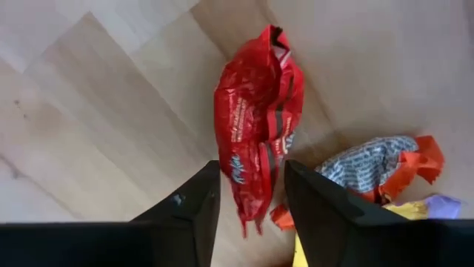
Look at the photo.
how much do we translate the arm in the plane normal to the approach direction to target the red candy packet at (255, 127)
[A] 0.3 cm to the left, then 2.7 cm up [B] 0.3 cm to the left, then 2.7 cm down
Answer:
A
